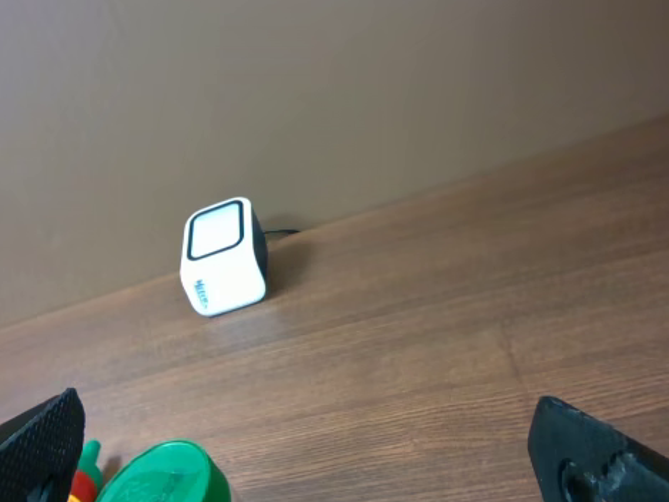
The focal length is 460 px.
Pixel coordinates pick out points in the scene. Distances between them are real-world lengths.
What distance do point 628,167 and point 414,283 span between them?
0.868ft

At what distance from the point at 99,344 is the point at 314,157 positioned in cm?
35.9

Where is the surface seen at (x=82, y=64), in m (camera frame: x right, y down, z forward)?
(-0.304, -0.224, 0.534)

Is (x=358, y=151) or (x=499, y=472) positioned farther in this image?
(x=358, y=151)

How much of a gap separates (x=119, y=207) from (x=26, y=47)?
219 mm

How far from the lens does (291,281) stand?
0.531 m

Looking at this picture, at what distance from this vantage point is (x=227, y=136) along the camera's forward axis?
58.0cm

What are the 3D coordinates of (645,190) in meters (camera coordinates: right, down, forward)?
(0.295, -0.058, 0.455)

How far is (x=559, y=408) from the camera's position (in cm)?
8.8

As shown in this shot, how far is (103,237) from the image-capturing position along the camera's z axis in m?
0.646

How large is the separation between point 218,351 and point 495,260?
0.281 m

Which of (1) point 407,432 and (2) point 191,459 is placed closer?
(2) point 191,459

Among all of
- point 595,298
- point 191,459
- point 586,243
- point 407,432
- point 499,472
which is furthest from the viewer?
point 586,243

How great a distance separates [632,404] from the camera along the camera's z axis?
10.77 inches

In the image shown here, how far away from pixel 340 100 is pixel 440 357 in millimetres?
343

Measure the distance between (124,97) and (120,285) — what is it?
28.5cm

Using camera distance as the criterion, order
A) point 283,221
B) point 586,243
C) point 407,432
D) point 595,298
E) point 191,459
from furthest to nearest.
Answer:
point 283,221
point 586,243
point 595,298
point 407,432
point 191,459

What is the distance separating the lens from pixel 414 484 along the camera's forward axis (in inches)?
10.75

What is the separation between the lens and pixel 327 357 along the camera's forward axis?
1.299 ft

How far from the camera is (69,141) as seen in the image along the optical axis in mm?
579

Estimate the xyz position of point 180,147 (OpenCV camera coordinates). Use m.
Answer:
(-0.199, -0.134, 0.586)

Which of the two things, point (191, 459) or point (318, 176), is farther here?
point (318, 176)

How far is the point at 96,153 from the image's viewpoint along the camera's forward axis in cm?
58.7
